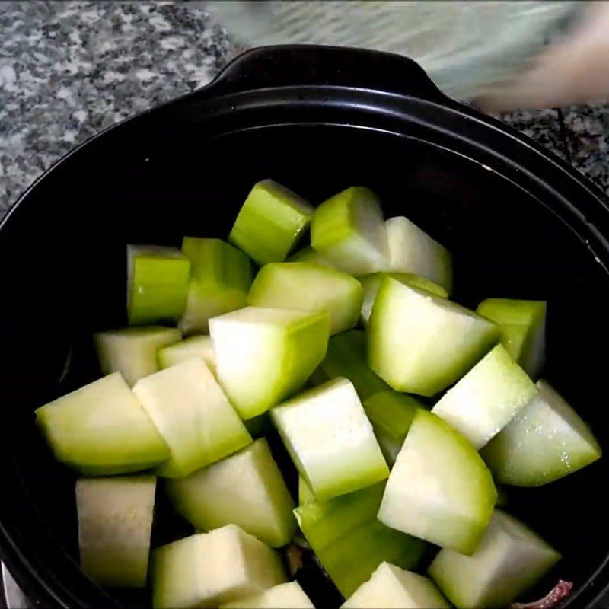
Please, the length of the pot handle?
8.6 cm
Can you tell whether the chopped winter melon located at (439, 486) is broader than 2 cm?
yes
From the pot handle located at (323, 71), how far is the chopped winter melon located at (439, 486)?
16.6 cm
